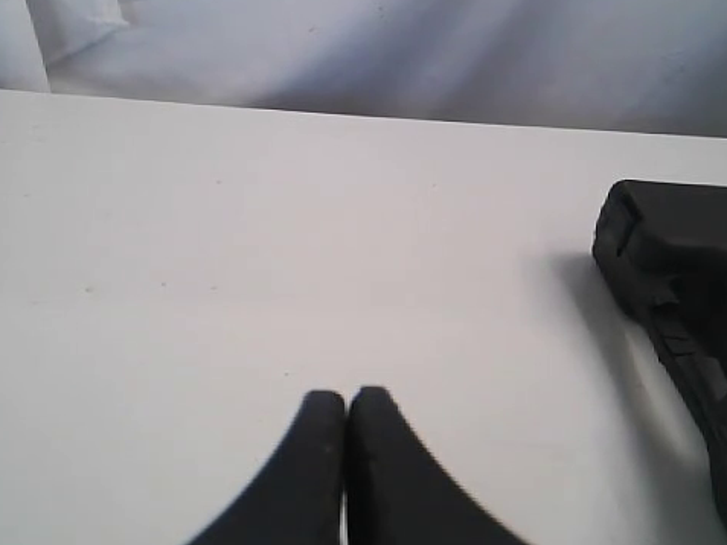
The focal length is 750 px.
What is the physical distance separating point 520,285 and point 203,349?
20.0cm

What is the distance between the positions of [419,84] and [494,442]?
0.576m

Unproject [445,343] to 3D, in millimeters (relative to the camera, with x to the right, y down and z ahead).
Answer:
(46, 39, 419)

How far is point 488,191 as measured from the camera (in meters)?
0.574

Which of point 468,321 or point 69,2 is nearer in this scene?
point 468,321

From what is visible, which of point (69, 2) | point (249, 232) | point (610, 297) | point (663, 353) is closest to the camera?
point (663, 353)

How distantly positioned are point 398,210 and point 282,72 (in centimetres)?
36.8

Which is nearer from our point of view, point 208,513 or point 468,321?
point 208,513

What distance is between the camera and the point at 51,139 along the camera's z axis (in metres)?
0.603

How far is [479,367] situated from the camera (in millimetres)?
404

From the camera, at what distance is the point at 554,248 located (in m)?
0.510

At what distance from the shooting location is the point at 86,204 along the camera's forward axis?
519 mm

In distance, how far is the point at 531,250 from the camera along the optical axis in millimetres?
507

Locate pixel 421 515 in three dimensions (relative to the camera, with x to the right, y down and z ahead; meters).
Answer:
(0.006, 0.025, 0.079)

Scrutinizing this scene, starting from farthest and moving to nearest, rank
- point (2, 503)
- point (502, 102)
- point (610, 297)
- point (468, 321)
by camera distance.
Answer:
point (502, 102), point (610, 297), point (468, 321), point (2, 503)

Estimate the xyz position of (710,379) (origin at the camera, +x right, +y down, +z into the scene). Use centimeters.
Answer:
(15.6, 4.8, 34.6)

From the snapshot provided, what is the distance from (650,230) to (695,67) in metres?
0.525

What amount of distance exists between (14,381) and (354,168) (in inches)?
12.20

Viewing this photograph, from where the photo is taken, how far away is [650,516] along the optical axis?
1.086 ft

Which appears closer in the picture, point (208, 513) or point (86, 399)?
point (208, 513)

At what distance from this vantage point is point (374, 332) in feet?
1.384

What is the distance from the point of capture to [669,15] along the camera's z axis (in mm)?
826

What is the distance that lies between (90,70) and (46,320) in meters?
0.526
